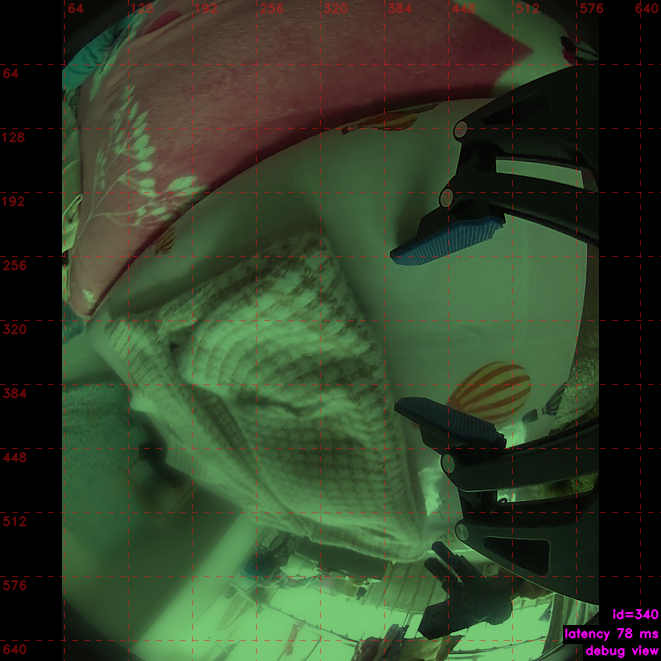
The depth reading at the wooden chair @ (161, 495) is 45.1 inches.
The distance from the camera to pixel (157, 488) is 46.8 inches.
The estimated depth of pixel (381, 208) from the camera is 4.4 inches.
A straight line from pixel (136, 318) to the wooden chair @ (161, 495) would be 68.1 inches long.
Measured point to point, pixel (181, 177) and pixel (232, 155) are 1.8 inches apart.
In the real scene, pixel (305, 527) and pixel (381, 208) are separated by 17.0 inches, point to point.
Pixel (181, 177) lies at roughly 5.2 inches from the camera.
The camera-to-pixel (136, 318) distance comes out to 8.2 inches.
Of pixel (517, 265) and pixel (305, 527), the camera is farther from pixel (305, 527).
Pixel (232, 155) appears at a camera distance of 4.8 inches.
